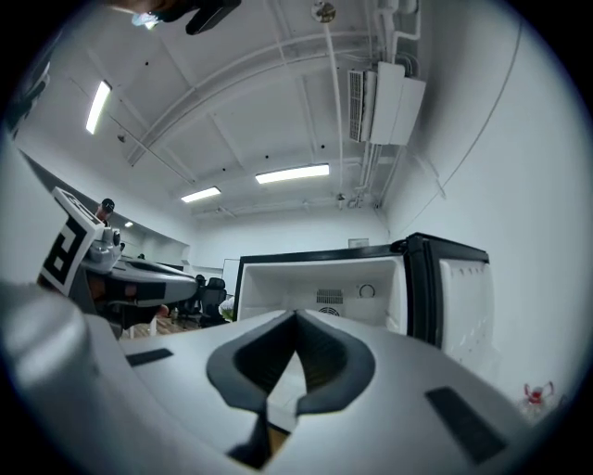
Q1. So how far is the point at (177,323) from the point at (197,236) (feet)? Number only.
A1. 9.3

Q2. dist the point at (350,307) to the point at (384,240) (feet)? Number only.
A2. 9.8

Q3. Work out how far the point at (177,323) is from the camera's viewpoint. In feet, please. Number only.
A3. 7.5

Q4. Estimate depth: the point at (350,307). In feet, please. Number only.
A4. 1.3

Q5. The point at (323,303) — depth (feet)? Number only.
A5. 1.4

Q6. which one is more distant the point at (250,152) or the point at (274,286)
A6. point at (250,152)

Q7. What's the difference between how far the point at (197,236) is and how far the point at (384,240) is from the camera (feet)? Number only.
A7. 4.5

Q8. Compute the norm of the vector from the point at (274,286) to the point at (323,303). In feet, please. Number only.
A8. 0.6

